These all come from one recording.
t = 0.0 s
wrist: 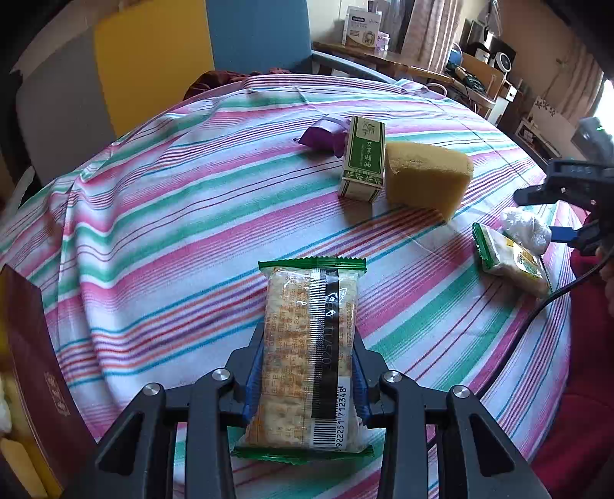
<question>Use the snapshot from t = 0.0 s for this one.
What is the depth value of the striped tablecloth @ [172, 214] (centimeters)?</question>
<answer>16.5 cm.</answer>
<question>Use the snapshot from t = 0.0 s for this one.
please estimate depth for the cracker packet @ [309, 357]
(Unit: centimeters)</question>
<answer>9.3 cm.</answer>
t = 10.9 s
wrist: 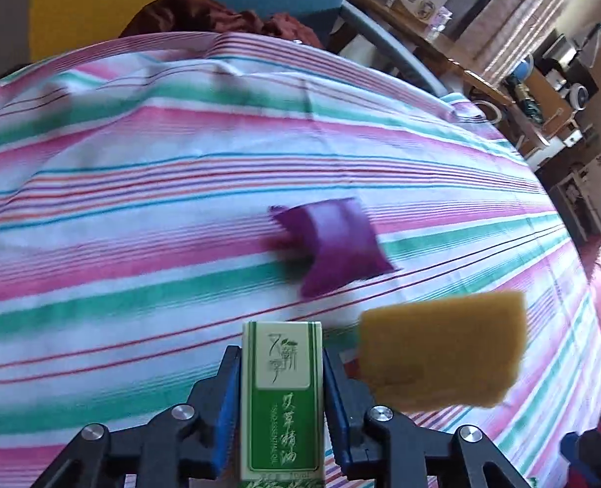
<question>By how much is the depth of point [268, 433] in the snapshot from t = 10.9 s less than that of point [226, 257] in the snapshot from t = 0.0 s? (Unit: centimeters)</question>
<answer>6.2 cm.</answer>
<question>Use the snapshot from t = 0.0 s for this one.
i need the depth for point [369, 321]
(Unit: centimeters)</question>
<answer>13.5 cm.</answer>
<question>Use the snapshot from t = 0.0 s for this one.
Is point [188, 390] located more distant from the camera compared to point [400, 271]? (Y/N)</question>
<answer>N.</answer>
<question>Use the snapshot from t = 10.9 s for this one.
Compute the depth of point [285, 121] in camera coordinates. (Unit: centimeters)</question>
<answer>22.4 cm.</answer>
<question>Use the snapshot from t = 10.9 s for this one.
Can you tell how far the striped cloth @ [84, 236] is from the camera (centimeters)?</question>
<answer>12.5 cm.</answer>
